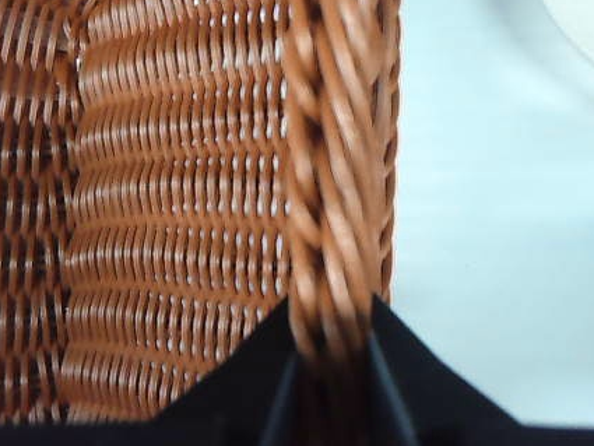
camera distance: the spot at (283, 386) less than the spot at (277, 238)? Return a boolean. Answer: true
Is it the case that the spot at (324, 367) is closer to the camera than the spot at (217, 160)? Return a boolean. Answer: true
13 cm — is the spot at (426, 164) closer than that to the camera? Return a boolean. Answer: false
Work out how far the spot at (266, 51) is from the camera's viewpoint. Measure in centimetres. Just the number. Answer: 20.3
